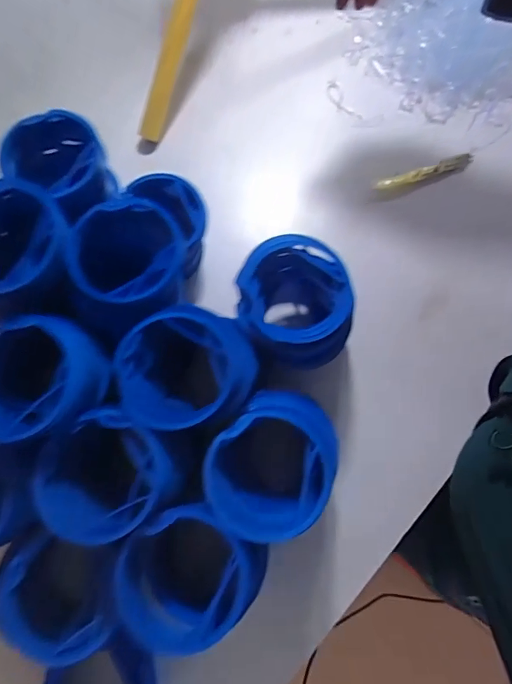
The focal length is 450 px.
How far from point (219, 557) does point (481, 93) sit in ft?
2.039

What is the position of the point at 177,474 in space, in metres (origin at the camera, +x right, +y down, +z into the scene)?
(-0.060, 0.102, 0.345)

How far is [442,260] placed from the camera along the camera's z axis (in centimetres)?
51.3

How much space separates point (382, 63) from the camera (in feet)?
1.931

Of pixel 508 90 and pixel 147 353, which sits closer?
pixel 147 353

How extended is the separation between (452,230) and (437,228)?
18 millimetres

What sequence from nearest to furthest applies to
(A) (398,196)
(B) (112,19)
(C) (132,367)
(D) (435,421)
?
(C) (132,367) < (D) (435,421) < (A) (398,196) < (B) (112,19)

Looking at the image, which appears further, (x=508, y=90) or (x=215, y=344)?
(x=508, y=90)

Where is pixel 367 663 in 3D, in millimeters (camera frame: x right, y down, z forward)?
(299, 864, 1206)

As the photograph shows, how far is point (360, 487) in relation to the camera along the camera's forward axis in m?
0.458

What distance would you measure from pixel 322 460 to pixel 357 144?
41.4cm

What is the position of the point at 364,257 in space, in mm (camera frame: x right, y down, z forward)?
(126, -98, 519)

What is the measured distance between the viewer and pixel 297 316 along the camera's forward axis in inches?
19.58

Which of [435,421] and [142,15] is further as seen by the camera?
[142,15]

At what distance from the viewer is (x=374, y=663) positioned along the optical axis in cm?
120.5

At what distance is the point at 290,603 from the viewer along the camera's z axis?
1.378 feet

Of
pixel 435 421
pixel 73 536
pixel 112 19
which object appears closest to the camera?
pixel 73 536

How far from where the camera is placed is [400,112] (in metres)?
0.570

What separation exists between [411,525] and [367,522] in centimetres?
4.3

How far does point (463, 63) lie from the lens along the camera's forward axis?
1.762 feet

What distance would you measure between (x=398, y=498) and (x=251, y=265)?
0.901 ft

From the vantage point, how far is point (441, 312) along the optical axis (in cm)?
49.2

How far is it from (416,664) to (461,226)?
47.81 inches
